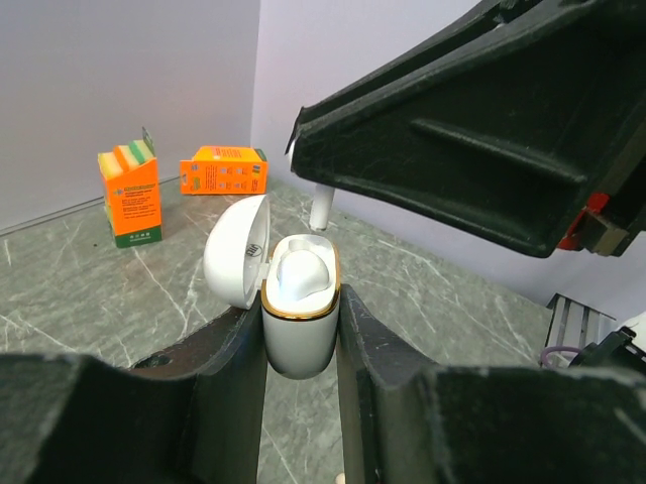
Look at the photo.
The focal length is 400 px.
depth offset pixel <415, 240> relative to pixel <583, 207> - 68 centimeters
pixel <434, 135> depth from viewpoint - 11 centimeters
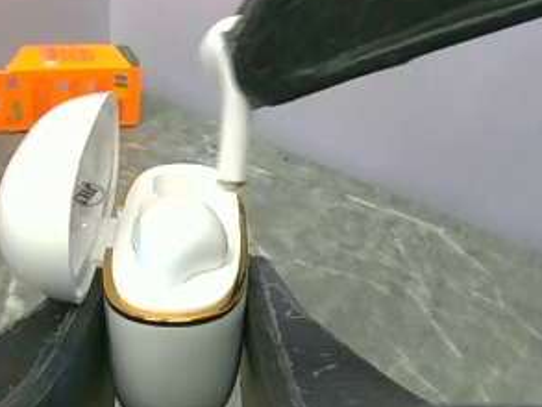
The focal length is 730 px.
depth offset pixel <91, 24> relative to pixel <476, 80> - 20 centimeters
pixel <271, 383> depth from viewpoint - 9 centimeters
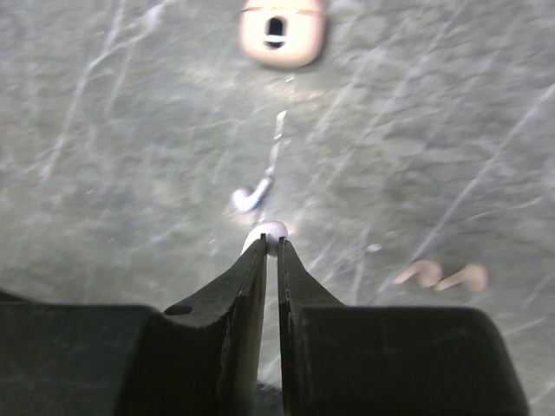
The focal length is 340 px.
depth offset pixel <138, 122> relative to pixel <535, 201> - 5 centimeters
pixel <522, 34> depth from viewpoint - 20 centimeters
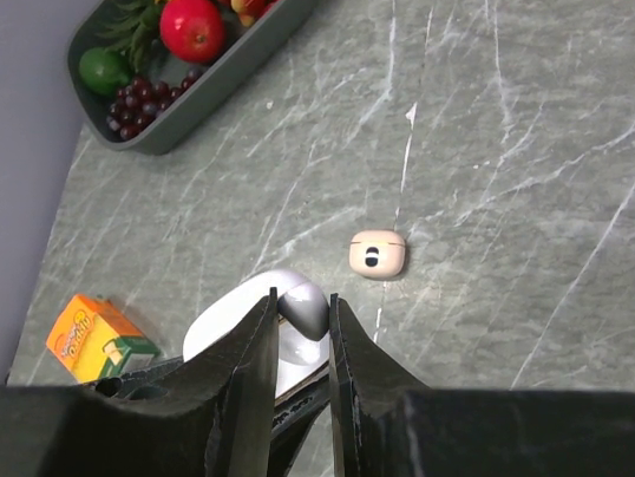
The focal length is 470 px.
pixel <490, 129> depth from viewpoint - 45 centimeters
